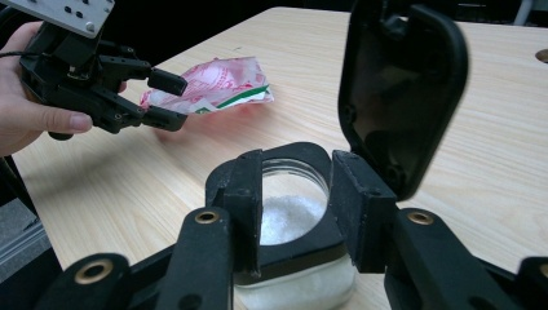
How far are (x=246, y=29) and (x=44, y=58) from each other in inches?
17.16

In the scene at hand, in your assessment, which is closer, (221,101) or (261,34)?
(221,101)

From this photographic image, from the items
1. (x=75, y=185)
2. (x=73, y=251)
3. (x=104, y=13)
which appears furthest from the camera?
(x=75, y=185)

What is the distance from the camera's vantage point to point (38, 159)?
1.205 feet

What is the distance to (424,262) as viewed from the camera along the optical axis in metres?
0.056

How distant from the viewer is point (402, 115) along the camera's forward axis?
10.6cm

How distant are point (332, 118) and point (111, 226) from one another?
0.252 meters

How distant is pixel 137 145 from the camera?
34.9 cm

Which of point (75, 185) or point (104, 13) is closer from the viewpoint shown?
point (104, 13)

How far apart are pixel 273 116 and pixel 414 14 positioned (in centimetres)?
25.7

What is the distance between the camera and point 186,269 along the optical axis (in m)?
0.054

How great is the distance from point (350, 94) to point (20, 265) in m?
1.482

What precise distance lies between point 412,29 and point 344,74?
0.189 ft

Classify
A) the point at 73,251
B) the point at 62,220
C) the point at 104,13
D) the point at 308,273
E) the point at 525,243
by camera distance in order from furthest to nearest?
the point at 62,220 > the point at 73,251 > the point at 104,13 > the point at 525,243 > the point at 308,273

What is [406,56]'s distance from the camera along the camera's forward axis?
9.7 centimetres

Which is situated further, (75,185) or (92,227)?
(75,185)

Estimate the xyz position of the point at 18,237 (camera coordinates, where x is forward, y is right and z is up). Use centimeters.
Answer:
(121.1, -110.5, -35.3)

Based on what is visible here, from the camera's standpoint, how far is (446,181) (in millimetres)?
231

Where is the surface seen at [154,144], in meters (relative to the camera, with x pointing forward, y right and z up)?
(0.346, -0.146, 0.015)

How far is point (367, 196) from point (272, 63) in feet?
1.339

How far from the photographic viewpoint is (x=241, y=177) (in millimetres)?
84

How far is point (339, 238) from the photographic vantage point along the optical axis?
0.122 metres

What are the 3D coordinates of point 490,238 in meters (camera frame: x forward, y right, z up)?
(0.192, 0.150, -0.057)
